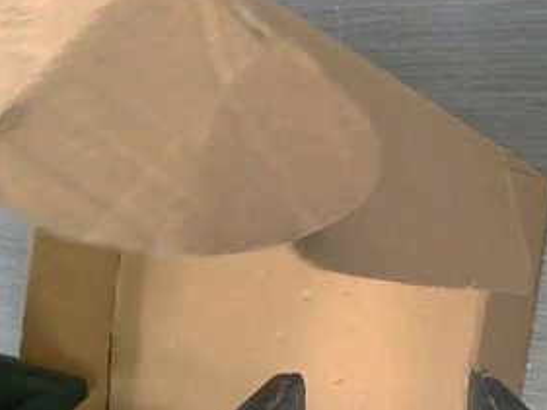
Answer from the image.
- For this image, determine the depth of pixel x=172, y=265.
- 45.6 cm.
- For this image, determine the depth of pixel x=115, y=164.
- 12.5 cm.
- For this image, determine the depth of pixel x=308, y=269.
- 40.2 cm.
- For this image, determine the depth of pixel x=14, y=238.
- 53.9 cm.
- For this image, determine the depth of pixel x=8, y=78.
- 12.7 cm.
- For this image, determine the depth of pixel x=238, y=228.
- 13.3 cm.
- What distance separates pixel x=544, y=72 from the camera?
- The depth is 33.6 cm.
